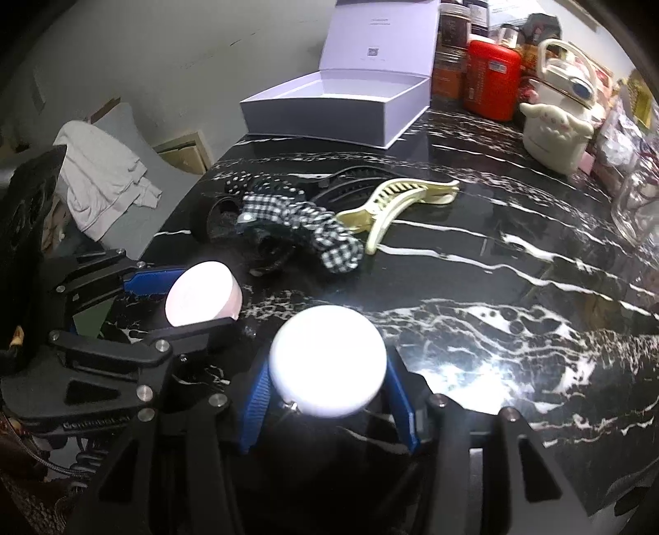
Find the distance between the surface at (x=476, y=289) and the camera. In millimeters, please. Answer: 142 millimeters
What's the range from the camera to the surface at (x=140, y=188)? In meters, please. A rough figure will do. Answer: 0.63 meters
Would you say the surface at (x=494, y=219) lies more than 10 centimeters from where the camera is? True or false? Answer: true
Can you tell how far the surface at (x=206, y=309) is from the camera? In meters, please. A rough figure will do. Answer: 0.13 meters
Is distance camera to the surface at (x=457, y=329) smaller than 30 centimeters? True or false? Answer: true
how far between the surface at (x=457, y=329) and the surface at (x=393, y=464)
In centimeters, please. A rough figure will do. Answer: 8 centimeters
